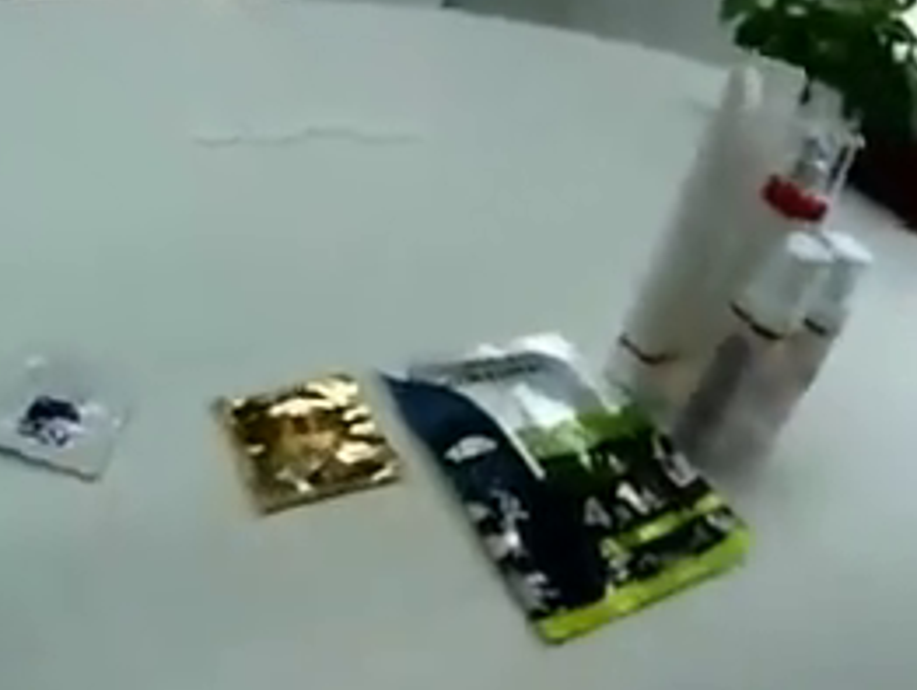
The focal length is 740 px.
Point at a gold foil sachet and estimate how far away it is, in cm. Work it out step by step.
Location: (309, 443)
Edge pixels: (239, 457), (379, 424)
Span in pixels = √((379 - 239)² + (457 - 424)²) = 144 px
Physical span ≈ 6.3 cm
Depth = focal length · physical span / span in pixels = 740 · 6.3 / 144 = 32.4 cm
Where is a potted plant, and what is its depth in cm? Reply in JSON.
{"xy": [852, 40], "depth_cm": 82.5}
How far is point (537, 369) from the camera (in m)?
0.380
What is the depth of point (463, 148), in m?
0.617
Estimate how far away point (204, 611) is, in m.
0.234
